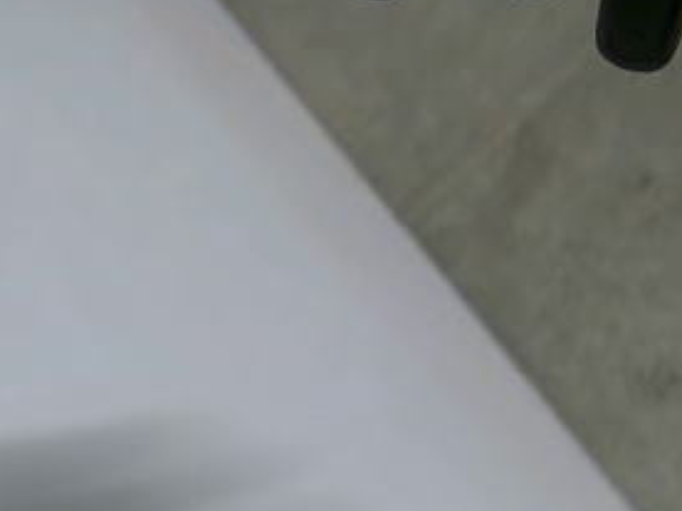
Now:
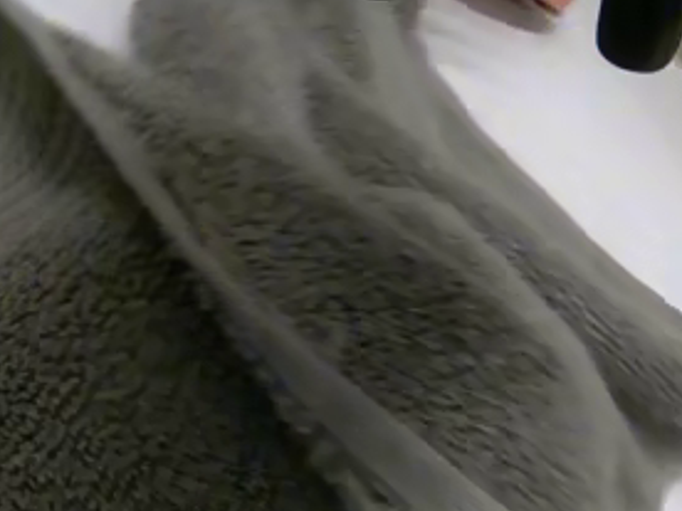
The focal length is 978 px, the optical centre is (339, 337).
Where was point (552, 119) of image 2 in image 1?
[17, 5]
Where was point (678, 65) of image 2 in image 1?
out of view
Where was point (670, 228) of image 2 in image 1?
[157, 114]
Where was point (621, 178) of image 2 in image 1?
[100, 66]
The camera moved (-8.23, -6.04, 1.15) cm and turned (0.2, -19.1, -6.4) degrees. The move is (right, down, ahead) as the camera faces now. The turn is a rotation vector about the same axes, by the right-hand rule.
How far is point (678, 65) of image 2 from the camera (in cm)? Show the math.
Same point in image 1: out of view, so can't triangulate
Estimated depth: about 77.2 cm
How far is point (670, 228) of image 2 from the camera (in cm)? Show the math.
Same point in image 1: (157, 114)
Lens distortion: small
With the camera's turn undone = (157, 114) rotated by (-0.2, 19.1, 6.4) degrees = (511, 117)
Parallax in x = 511 - 670 = -159 px
Pixels from centre = 511 - 339 = 172 px
Depth = (focal length * move right - pixels from centre * move ahead) / parallax = (978 * (-8.23) - 172 * 1.15) / (-159) = (-8048.94 - 197.8) / (-159) = -8246.74 / (-159) = 51.9 cm
